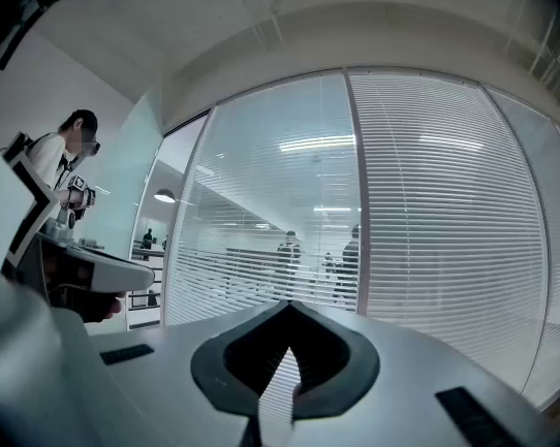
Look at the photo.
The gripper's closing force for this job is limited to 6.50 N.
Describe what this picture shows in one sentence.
A wide-angle view from a gripper over a pale surface shows a room with tall glass panels and blinds, a person in a dark cap standing at the left, and more people visible beyond the glass.
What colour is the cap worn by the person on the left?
Black
does the spot at (288, 114) sit closer to the lens than the post seen at (363, 199) does
(Y/N)
N
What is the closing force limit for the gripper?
The gripper's closing force is limited to 6.50 N.
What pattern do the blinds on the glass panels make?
Thin horizontal stripes
Distance of the spot at (195, 90) from the lens? Roughly is fine.
About 1211 millimeters
Kindly provide the distance between the post seen at (363, 199) and the spot at (193, 172). Roughly is fine.
About 1000 millimeters
Find the distance between the spot at (368, 162) and the camera. Roughly is fine.
About 554 millimeters
